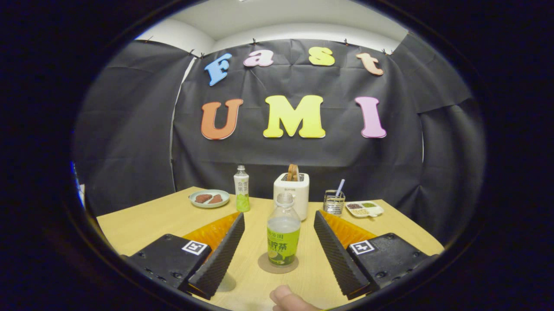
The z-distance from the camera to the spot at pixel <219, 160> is 81.1 centimetres.
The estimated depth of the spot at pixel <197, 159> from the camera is 83.4 centimetres.
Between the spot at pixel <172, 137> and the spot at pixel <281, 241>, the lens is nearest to the spot at pixel <281, 241>.
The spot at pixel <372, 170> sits 65.8 centimetres from the camera.
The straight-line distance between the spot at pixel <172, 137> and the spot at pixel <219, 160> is 54.2 centimetres.
